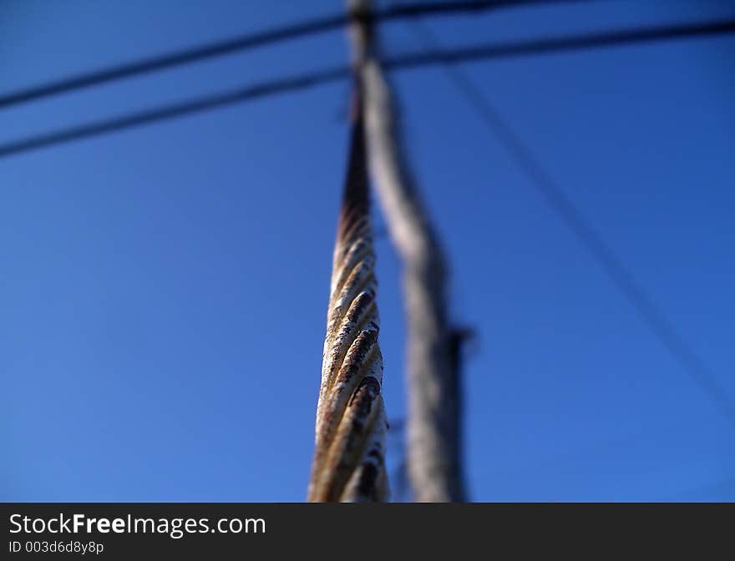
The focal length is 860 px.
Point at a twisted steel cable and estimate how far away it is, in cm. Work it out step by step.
Location: (352, 353)
Edge pixels: (348, 500), (358, 86)
Apparent size = sqrt((358 - 348)^2 + (500 - 86)^2) = 414 px
Real size: about 8.0 cm
Distance = focal length * real size / apparent size = 860 * 8.0 / 414 = 16.6 cm
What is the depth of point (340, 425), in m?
0.155
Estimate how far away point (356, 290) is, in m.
0.187
